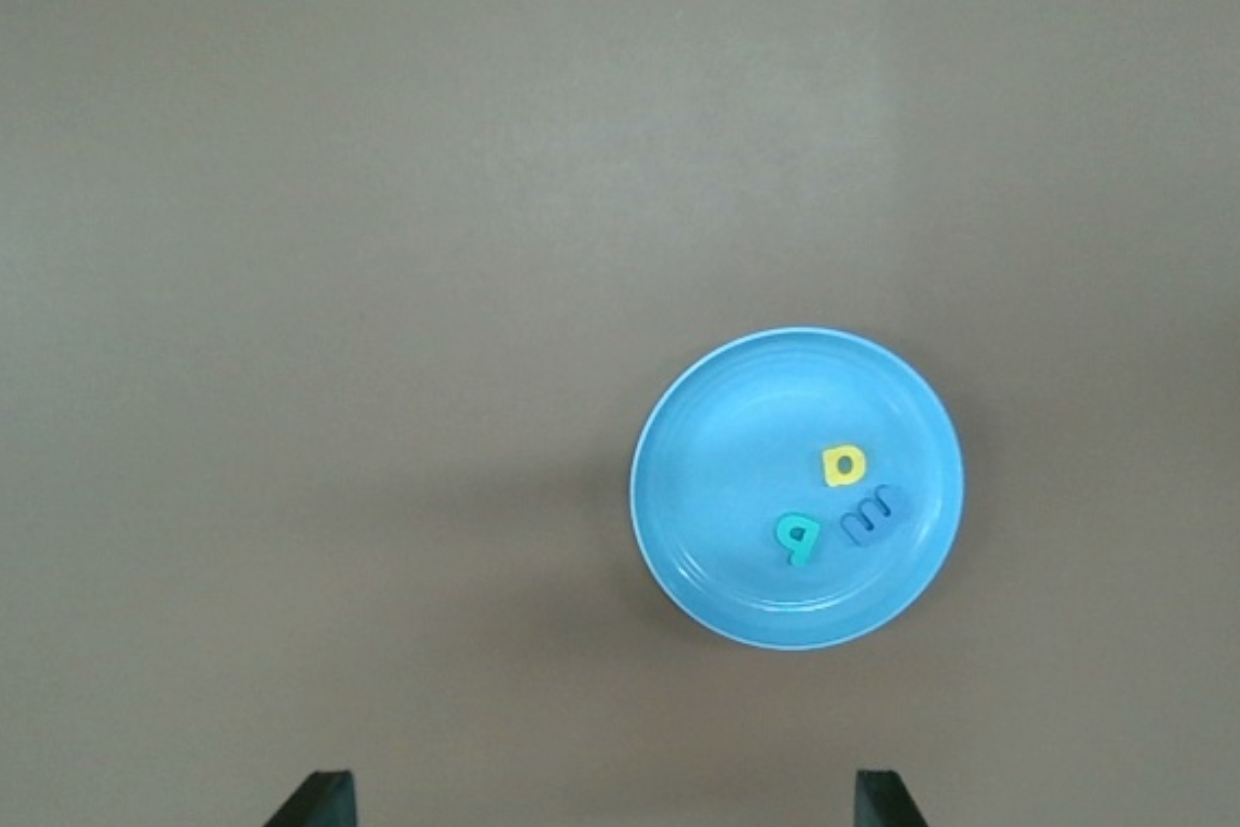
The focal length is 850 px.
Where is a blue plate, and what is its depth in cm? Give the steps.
Position in the image: (797, 476)
Edges: (632, 488), (961, 488)
Apparent span = 961 − 632 = 329 px
Actual span ≈ 19.4 cm
Distance = focal length × actual span ÷ apparent span = 850 × 19.4 ÷ 329 = 50.1 cm
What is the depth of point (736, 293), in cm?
49.8
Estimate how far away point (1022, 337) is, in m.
0.50
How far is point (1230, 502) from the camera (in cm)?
52.4
